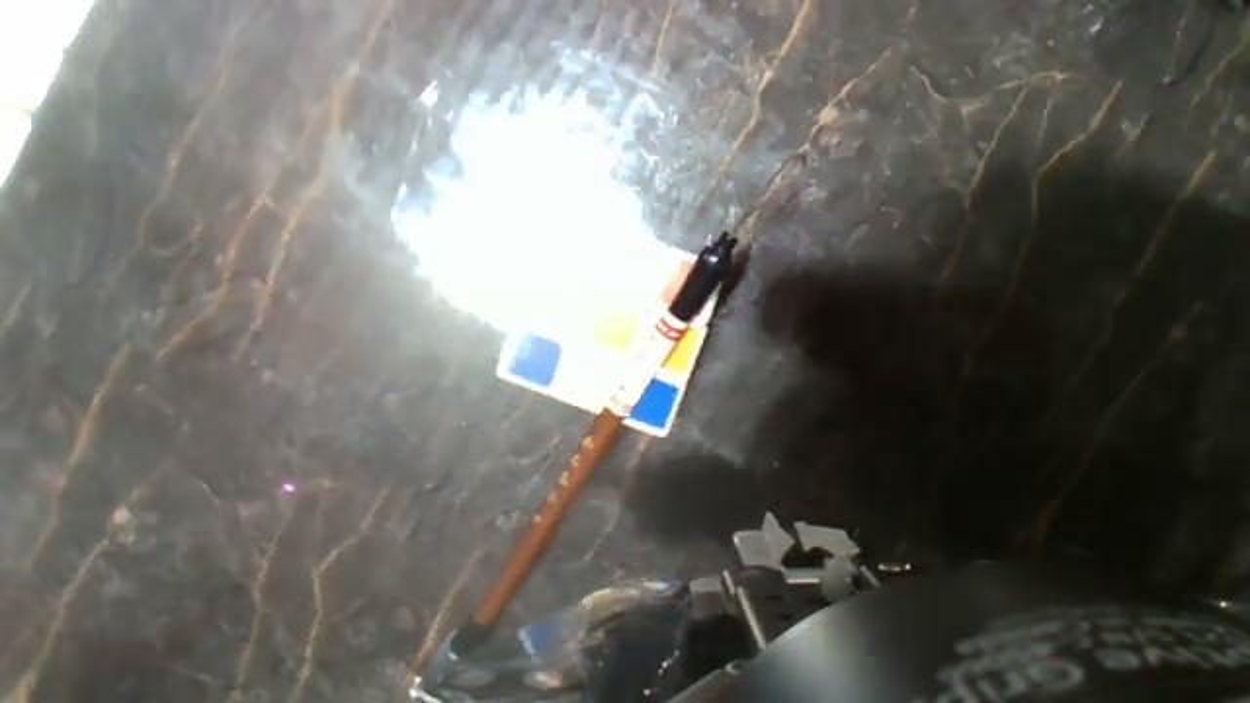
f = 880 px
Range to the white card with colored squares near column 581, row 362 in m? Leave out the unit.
0.320
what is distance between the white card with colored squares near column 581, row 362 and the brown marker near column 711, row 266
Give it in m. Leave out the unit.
0.058
